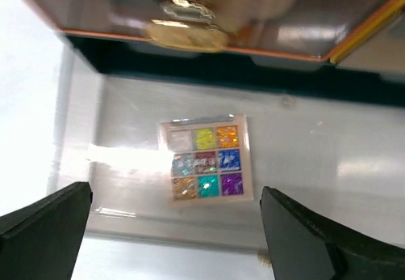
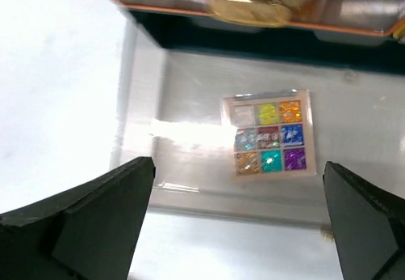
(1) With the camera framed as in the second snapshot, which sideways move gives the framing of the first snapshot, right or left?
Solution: right
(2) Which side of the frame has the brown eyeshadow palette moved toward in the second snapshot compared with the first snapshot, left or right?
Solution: right
